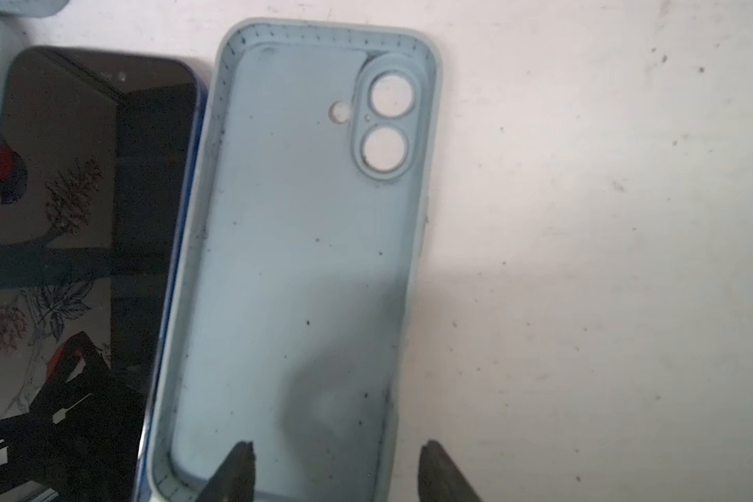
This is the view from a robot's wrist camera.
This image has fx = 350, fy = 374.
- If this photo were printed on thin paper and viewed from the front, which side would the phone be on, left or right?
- left
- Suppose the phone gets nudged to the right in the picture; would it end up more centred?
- yes
